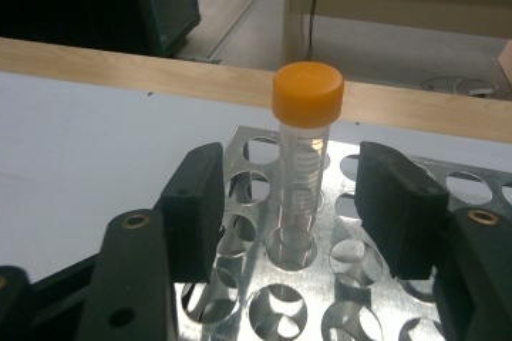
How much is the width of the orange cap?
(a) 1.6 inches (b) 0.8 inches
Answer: b
